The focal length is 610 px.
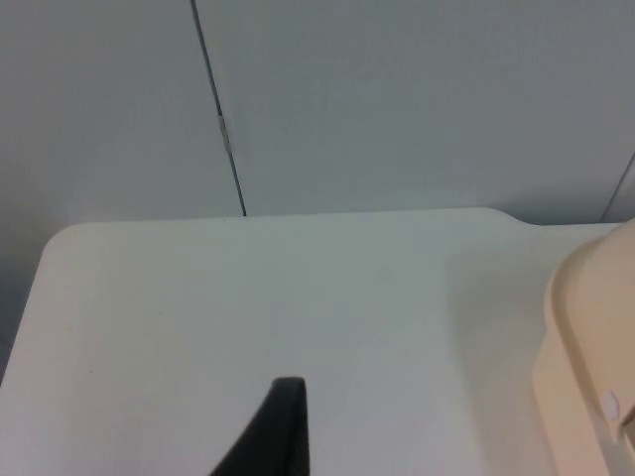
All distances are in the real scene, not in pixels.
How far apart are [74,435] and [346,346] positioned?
250mm

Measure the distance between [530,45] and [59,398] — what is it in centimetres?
50.6

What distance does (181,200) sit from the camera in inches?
25.51

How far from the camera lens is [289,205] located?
2.162ft

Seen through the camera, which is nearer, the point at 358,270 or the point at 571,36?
the point at 571,36

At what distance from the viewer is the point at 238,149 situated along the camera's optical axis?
587 millimetres

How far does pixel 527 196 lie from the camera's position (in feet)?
2.163

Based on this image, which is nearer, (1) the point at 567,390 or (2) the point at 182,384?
(1) the point at 567,390

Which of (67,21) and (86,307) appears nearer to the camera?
(67,21)

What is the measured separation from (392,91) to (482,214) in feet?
0.657

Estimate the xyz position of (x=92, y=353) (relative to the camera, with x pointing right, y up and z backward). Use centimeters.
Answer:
(-21.6, -9.9, -57.8)

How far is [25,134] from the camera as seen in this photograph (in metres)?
0.562

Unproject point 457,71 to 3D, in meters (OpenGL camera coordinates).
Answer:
(0.115, 0.150, -0.518)

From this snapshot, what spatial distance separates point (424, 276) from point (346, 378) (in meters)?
0.138

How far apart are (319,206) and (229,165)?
112 mm

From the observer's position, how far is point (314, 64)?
19.99 inches

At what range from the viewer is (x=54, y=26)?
0.471 metres

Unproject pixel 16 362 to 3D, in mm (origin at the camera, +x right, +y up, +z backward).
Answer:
(-286, -106, -575)

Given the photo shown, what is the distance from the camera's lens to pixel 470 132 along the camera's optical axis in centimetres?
57.7

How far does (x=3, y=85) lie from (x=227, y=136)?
0.190 meters

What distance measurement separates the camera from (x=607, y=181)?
64.1 centimetres
